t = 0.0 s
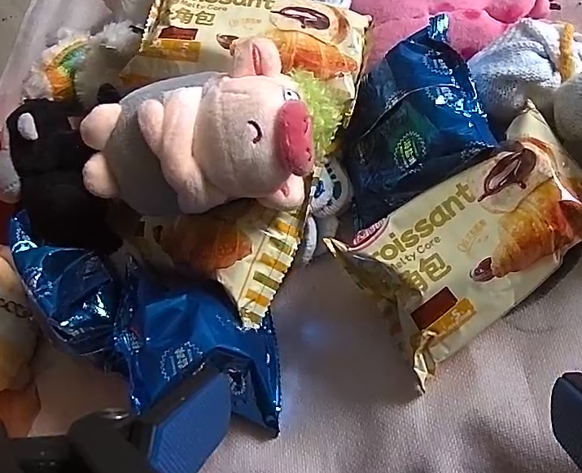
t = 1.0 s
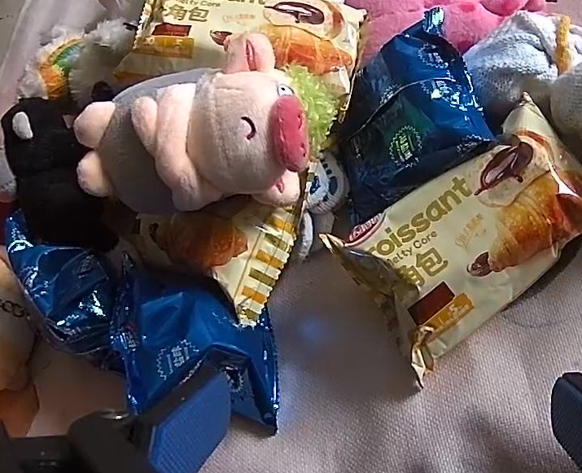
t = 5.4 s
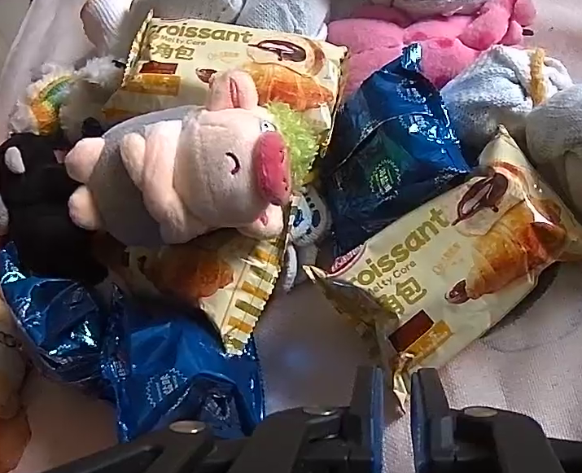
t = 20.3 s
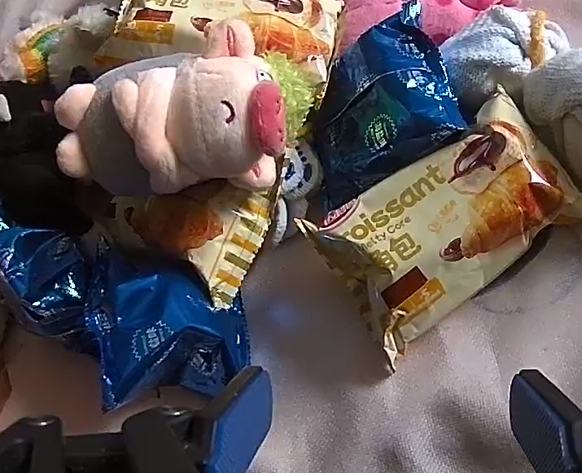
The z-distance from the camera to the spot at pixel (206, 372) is 27.6 centimetres.
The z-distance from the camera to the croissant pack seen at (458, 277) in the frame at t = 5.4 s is 24.2 centimetres.
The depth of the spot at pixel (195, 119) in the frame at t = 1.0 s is 23.9 centimetres.
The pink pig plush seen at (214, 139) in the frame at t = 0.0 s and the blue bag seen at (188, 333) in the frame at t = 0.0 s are 8.3 centimetres apart.
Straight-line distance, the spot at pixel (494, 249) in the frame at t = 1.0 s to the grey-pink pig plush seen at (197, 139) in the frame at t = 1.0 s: 12.6 centimetres.
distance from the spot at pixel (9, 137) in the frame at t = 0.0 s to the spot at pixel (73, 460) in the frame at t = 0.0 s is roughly 28.8 centimetres
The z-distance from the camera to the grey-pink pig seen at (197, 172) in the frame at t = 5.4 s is 24.7 centimetres.
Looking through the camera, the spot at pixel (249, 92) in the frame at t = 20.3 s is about 23.8 centimetres away.
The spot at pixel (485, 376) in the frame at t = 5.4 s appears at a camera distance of 25.6 centimetres.
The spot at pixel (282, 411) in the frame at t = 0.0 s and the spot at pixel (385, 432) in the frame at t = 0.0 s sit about 5.3 centimetres from each other.
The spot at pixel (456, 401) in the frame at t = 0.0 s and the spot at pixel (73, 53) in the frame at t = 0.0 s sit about 30.5 centimetres from each other.
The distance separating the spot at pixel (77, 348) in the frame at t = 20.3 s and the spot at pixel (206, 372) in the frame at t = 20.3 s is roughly 8.4 centimetres.
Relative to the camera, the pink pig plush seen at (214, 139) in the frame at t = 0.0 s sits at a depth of 23.9 centimetres.
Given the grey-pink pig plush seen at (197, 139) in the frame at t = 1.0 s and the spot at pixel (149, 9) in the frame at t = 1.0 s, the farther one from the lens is the spot at pixel (149, 9) in the frame at t = 1.0 s.
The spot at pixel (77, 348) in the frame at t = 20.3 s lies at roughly 31.0 centimetres from the camera.
